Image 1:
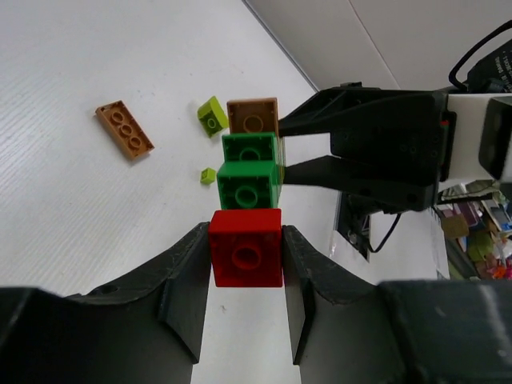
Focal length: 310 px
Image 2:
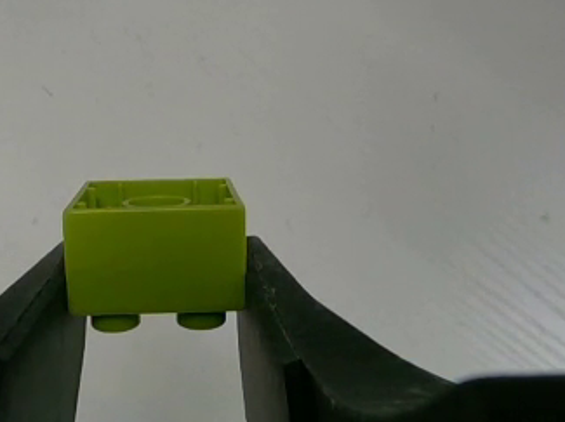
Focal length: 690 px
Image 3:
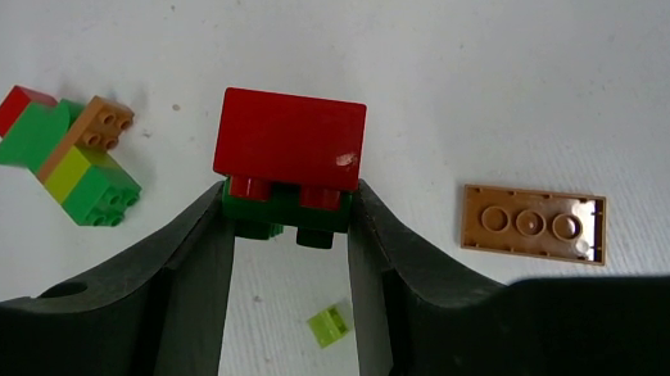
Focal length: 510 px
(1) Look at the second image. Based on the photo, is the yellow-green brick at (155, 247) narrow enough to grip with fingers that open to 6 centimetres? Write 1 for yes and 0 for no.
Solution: 1
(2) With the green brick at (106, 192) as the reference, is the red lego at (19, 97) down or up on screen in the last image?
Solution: Up
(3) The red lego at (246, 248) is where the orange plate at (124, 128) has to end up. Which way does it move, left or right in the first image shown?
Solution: Right
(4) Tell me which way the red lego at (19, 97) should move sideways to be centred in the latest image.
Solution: Right
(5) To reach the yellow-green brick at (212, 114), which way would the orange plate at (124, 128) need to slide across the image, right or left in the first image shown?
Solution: Right
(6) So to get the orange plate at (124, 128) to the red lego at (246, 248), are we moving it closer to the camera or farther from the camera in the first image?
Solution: Closer
